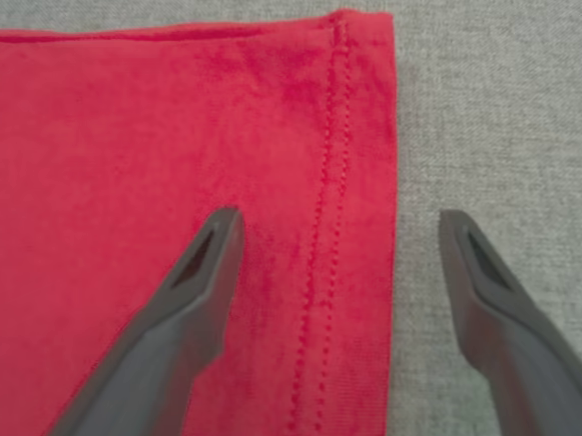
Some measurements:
less depth (the spot at (x=297, y=7) vs the spot at (x=164, y=237)) ... the spot at (x=164, y=237)
nearer to lens (the spot at (x=242, y=8) / the spot at (x=351, y=362)) ... the spot at (x=351, y=362)
estimated depth of the spot at (x=516, y=243) ... 4.3 inches
the spot at (x=191, y=181) depth (from camera) ... 4.7 inches
the spot at (x=268, y=159) depth ... 4.7 inches
d(the spot at (x=351, y=362), the spot at (x=242, y=8)) ... 4.3 inches
